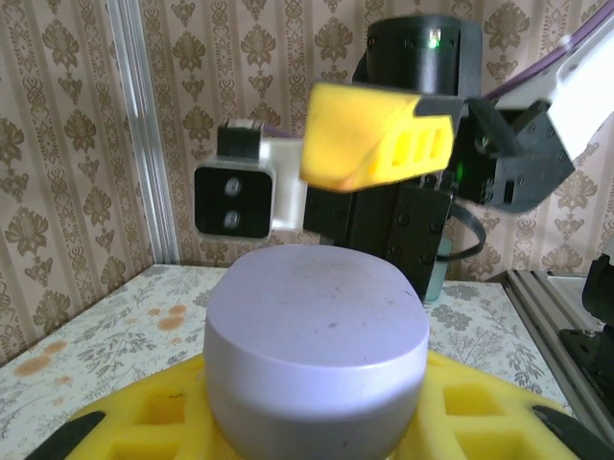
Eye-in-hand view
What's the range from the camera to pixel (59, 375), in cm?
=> 48.1 centimetres.
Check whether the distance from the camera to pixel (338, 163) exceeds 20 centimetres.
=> No.
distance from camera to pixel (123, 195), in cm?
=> 74.4 centimetres.
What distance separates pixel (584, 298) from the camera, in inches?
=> 16.1 inches.
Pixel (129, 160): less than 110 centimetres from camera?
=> Yes.
